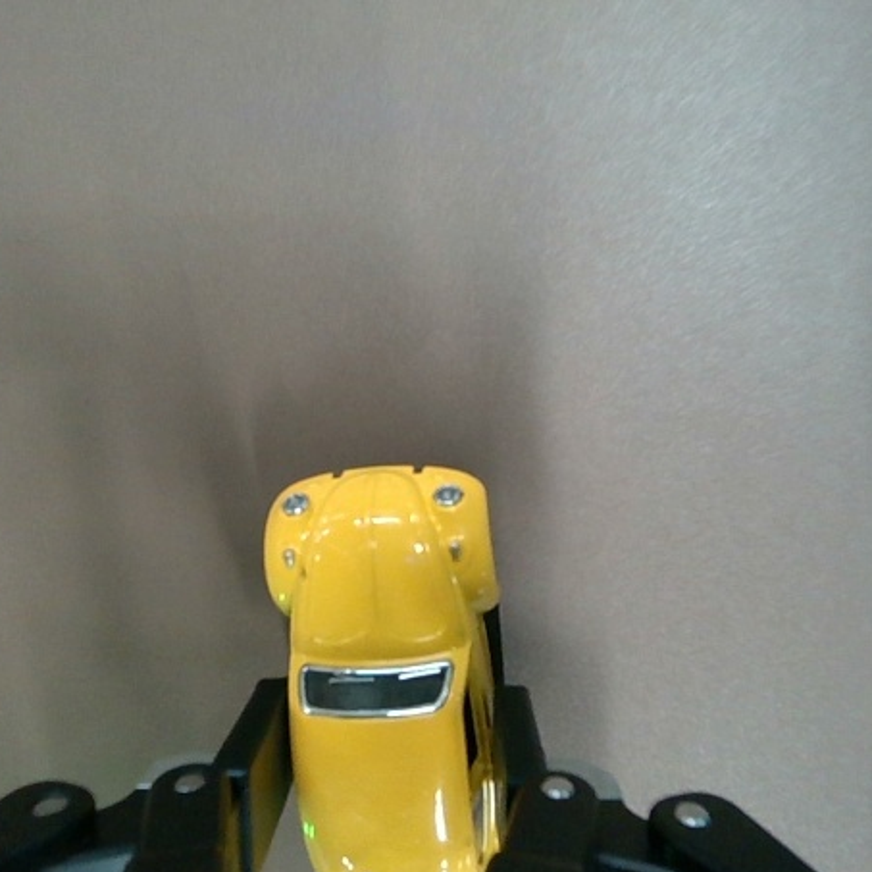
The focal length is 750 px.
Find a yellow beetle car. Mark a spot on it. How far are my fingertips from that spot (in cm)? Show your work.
Where the fingertips would meet: at (392, 752), depth ≈ 16.4 cm
Yellow beetle car: at (378, 676), depth ≈ 14.0 cm
Forward = object depth − fingertip depth = 14.0 − 16.4 = -2.4 cm
Right of the fingertips ≈ -0.1 cm
Down from the fingertips ≈ -2.3 cm
Distance = √(forward² + right² + down²) = √((-2.4)² + (-0.1)² + (-2.3)²) = 3.3 cm
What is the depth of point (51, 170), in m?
0.167
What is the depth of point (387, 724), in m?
0.138
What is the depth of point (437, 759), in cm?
13.8
